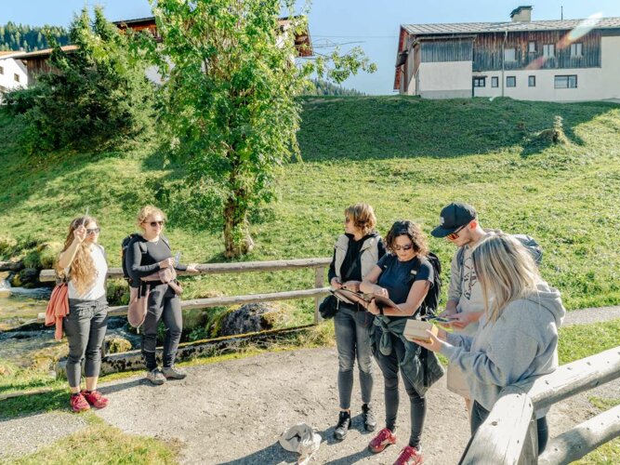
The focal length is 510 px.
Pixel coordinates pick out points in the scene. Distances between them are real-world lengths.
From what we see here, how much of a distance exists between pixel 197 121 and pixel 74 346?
28.7 feet

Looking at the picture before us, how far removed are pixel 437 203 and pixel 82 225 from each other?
55.5 ft

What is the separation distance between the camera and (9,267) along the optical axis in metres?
18.6

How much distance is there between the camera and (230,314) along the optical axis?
10.7 metres

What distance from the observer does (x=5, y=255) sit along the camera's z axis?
65.9ft

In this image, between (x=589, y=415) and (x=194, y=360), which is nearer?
(x=589, y=415)

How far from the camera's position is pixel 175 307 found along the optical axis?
6227 mm

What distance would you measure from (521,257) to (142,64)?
13992 millimetres

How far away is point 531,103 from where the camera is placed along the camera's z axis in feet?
126

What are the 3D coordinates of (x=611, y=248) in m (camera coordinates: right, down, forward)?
(8.60, 0.47, 14.10)

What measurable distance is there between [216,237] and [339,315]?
14181 millimetres

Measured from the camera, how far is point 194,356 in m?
7.22

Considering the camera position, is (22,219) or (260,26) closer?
(260,26)

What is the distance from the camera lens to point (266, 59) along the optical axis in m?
12.8

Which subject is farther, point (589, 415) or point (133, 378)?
point (133, 378)

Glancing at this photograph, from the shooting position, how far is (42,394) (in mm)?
5913

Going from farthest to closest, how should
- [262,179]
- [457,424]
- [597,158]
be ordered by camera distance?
[597,158] > [262,179] > [457,424]

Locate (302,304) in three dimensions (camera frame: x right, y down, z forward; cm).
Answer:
(-17, 173, 1213)

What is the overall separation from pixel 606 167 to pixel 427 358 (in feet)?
80.1

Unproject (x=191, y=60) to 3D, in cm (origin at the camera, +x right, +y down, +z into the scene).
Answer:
(-289, -422, 1256)

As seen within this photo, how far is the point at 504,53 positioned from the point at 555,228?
3270cm

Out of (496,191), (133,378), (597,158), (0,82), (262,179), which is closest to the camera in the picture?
(133,378)

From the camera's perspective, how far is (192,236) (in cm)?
1941
